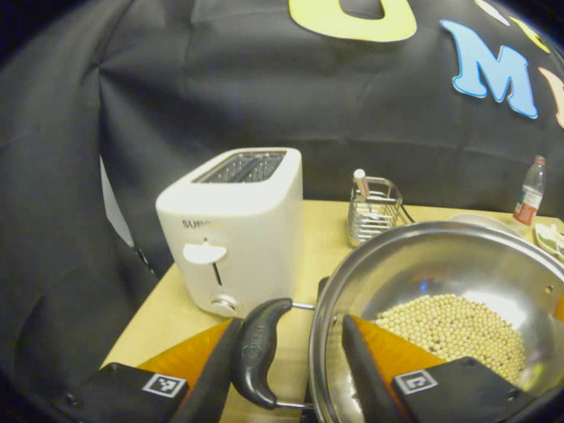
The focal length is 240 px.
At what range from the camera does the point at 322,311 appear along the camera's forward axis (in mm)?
130

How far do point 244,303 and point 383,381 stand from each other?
7.41 inches

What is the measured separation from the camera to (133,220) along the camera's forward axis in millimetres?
599

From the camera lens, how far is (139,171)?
524 millimetres

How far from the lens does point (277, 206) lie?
18.6 centimetres

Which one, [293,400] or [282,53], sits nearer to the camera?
[293,400]

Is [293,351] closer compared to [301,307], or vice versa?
[293,351]

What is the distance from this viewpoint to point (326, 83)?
440mm

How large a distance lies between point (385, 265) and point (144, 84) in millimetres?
656

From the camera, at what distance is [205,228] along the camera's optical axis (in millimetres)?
181

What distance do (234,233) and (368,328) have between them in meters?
0.13

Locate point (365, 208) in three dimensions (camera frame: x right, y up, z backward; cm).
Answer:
(15.1, 0.6, -40.2)

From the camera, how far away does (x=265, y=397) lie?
72 mm

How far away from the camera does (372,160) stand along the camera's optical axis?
0.52 metres

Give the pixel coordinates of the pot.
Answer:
[454, 307]

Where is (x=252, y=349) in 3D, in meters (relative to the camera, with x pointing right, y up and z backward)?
(-0.015, -0.079, -0.098)

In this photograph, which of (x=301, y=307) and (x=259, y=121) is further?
(x=259, y=121)

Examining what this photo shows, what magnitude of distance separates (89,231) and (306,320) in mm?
540
